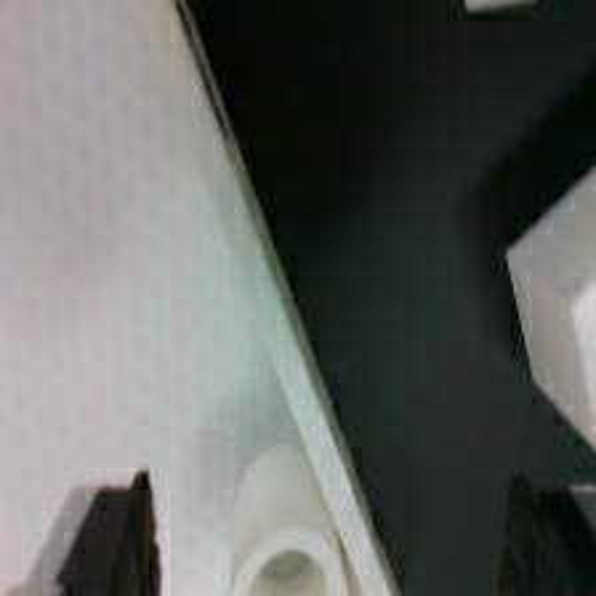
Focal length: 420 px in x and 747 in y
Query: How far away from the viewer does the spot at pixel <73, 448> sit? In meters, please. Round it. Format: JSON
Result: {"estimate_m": 0.13}
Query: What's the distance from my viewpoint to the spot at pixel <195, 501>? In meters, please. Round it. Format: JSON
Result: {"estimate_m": 0.13}
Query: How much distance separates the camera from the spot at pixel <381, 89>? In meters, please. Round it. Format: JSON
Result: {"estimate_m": 0.12}
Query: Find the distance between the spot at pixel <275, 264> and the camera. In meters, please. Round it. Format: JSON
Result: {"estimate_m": 0.13}
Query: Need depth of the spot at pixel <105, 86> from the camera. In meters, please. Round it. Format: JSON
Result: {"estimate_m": 0.11}
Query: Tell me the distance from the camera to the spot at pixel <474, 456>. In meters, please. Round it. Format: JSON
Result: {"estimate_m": 0.15}
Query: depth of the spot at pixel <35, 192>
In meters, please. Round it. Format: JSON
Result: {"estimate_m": 0.12}
